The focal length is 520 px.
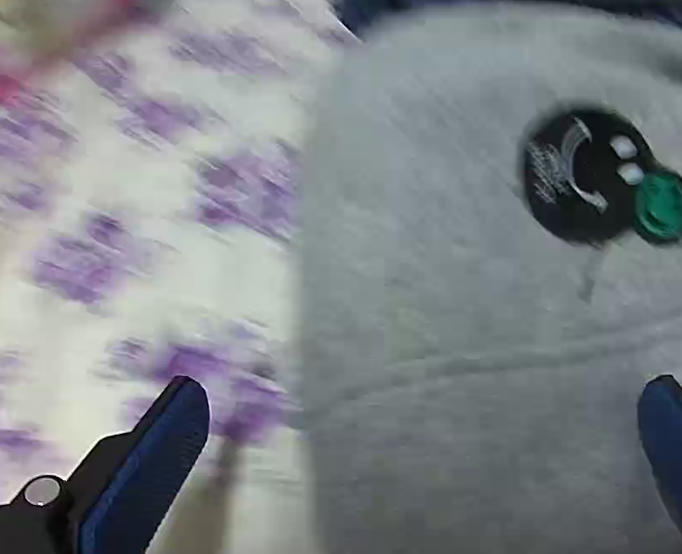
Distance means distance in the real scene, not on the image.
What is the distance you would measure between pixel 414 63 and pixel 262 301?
9.1 centimetres

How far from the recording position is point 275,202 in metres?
0.209

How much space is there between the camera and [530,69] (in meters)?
0.135

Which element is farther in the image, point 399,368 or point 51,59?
point 51,59

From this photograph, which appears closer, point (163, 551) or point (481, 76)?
point (163, 551)

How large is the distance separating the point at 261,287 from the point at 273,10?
296mm

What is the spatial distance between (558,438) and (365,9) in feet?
0.677

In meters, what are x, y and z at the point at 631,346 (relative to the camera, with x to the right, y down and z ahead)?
(0.061, 0.016, 0.098)

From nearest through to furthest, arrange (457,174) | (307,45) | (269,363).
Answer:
(457,174), (269,363), (307,45)

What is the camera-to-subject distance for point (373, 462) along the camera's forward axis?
0.091m

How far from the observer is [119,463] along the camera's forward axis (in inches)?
3.23

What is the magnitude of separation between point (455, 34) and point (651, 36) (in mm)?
71

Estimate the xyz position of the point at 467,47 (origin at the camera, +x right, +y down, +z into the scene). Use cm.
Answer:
(3.8, -7.2, 14.8)

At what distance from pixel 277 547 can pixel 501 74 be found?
14.1cm

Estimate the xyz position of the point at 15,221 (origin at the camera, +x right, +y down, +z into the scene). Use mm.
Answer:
(-140, -20, 189)

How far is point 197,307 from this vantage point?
0.170m

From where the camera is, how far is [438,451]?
90 mm

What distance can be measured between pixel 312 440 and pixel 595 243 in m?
0.076

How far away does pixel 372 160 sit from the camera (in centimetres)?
12.8

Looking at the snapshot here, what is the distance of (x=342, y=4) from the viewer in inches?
8.83

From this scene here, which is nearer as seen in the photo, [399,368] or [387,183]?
[399,368]

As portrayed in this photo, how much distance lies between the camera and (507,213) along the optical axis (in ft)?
0.374

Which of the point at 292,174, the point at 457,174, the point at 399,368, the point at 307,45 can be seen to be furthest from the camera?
the point at 307,45
